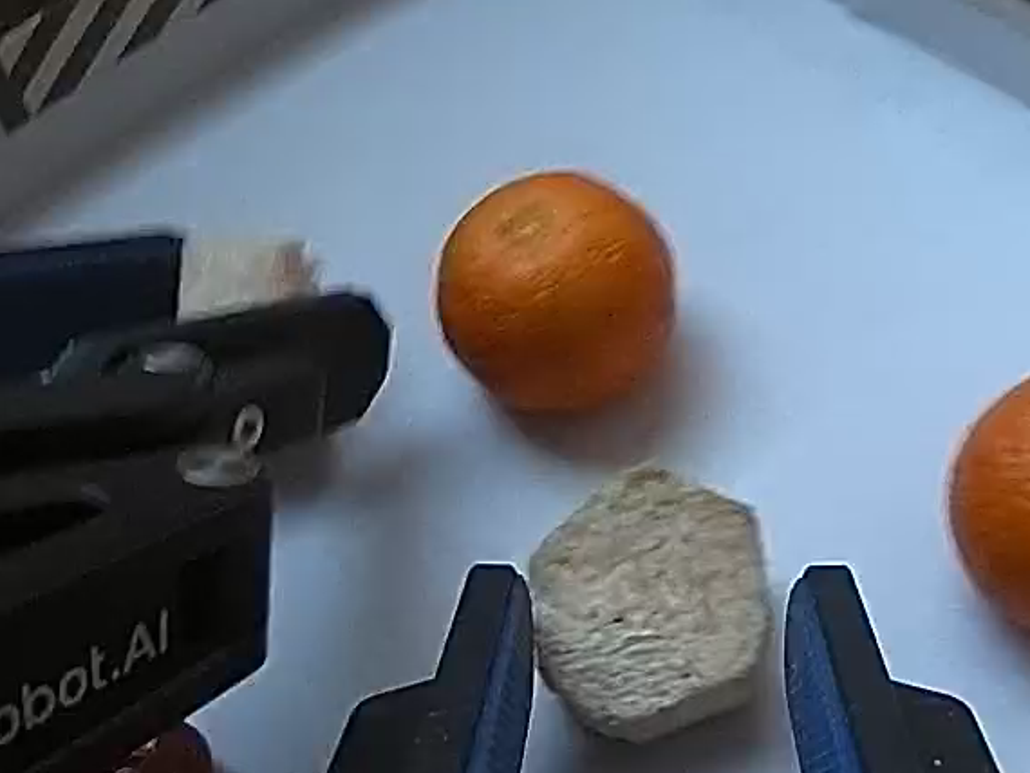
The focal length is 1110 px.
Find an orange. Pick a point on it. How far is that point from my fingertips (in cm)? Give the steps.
Where the fingertips would meet: pixel (646, 626), depth ≈ 12.9 cm
Orange: pixel (555, 273), depth ≈ 14.5 cm
Ahead = object depth - fingertip depth = 14.5 - 12.9 = 1.6 cm
Right of the fingertips ≈ -1.2 cm
Down from the fingertips ≈ -4.3 cm
Total distance = sqrt(ahead^2 + right^2 + down^2) = sqrt(1.6^2 + (-1.2)^2 + (-4.3)^2) = 4.7 cm
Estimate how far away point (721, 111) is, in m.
0.200
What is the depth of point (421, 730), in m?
0.090
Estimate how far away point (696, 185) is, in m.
0.189
